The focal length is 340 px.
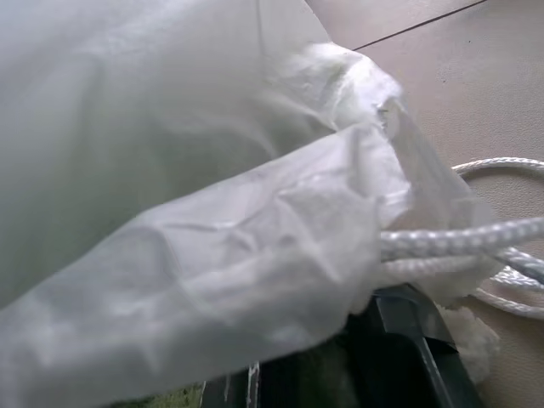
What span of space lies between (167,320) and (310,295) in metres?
0.027

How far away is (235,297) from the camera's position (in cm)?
6.5

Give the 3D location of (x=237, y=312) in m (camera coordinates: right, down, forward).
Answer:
(-0.006, 0.021, 0.065)

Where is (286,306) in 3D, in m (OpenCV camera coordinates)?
(0.003, 0.021, 0.068)

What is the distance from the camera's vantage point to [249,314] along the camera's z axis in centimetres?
6.7

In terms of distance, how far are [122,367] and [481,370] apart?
3.05 inches

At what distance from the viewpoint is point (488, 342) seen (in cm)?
7.6

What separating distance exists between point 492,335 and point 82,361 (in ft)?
0.322

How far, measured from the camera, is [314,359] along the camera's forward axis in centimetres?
7.1

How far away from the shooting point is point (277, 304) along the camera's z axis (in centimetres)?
6.9

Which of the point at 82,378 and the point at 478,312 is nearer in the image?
the point at 82,378

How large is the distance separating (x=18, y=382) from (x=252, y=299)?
52 millimetres

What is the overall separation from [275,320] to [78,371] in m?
0.044

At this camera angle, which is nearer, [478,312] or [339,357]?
[339,357]

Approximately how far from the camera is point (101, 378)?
0.073 m

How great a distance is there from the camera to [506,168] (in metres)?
0.111

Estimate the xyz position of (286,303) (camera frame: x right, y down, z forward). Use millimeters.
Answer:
(3, 20, 68)

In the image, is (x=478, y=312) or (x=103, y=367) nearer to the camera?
(x=103, y=367)

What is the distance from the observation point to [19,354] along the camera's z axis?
0.218ft

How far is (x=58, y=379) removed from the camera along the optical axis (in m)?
0.073
